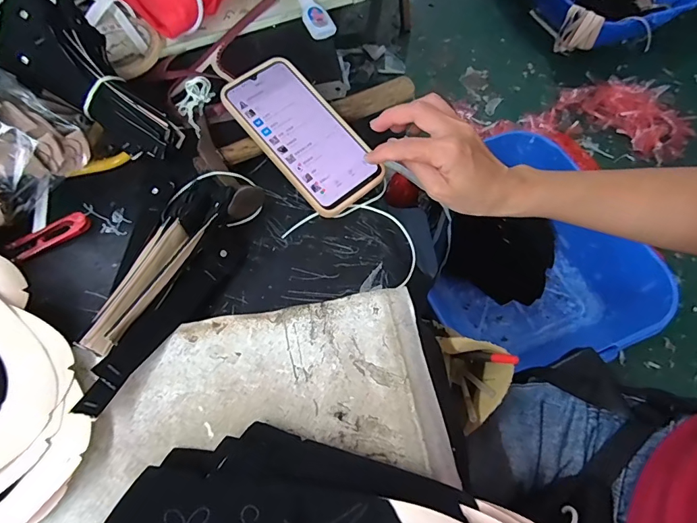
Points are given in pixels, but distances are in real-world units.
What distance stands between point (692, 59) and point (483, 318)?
135.1cm

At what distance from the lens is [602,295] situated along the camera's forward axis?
1023mm

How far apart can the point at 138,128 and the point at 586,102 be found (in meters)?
1.462

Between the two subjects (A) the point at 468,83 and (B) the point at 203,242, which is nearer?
(B) the point at 203,242

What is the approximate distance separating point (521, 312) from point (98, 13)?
100.0cm

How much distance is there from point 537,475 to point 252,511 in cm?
26.1

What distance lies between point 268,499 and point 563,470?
0.900 ft

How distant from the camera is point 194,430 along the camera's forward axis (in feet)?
0.921

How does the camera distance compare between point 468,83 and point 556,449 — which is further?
point 468,83

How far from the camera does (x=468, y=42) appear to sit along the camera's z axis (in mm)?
1552

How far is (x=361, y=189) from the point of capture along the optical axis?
0.389 m

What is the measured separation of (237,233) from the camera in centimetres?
37.4

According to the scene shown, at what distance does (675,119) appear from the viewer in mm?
1349

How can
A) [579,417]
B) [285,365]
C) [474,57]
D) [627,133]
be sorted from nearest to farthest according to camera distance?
[285,365], [579,417], [627,133], [474,57]

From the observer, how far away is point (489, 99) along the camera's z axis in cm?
142.5

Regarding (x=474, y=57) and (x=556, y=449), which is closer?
(x=556, y=449)

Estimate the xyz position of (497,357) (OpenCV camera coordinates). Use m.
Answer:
(0.131, 0.084, 0.368)

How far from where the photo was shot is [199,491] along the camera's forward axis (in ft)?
0.814

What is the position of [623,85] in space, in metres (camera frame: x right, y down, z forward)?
(0.918, -0.587, 1.369)

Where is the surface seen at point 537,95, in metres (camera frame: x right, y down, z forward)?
(0.664, -0.583, 1.451)

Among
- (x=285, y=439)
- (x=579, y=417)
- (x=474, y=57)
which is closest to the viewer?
(x=285, y=439)

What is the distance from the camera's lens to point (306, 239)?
0.376 meters
